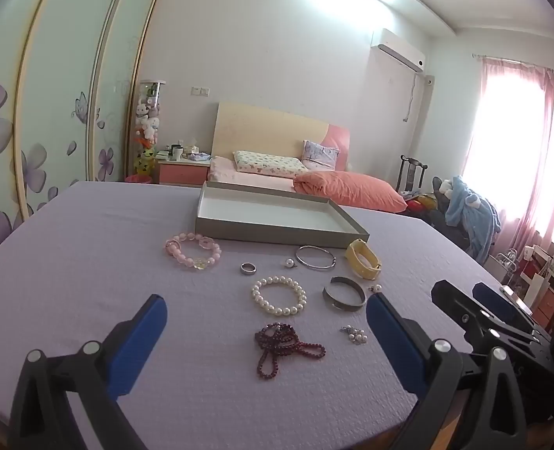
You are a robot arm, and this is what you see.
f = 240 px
- Point (350, 204) or point (248, 146): which one is nearer the camera?
- point (350, 204)
- Let me know the depth of point (258, 341). A rough figure will do.
- 22 cm
- Give me the depth of point (436, 331). A rough figure will do.
- 27 cm
- From where this photo was taken, how far away is point (357, 136)? A rough figure will do.
- 267 cm
- Which of these is closer to the viewer: point (359, 229) or point (322, 382)?
- point (322, 382)
- If you measured straight from point (322, 382) to point (258, 341) with a ruler, what would you get? A rough figure will do.
- 8 cm
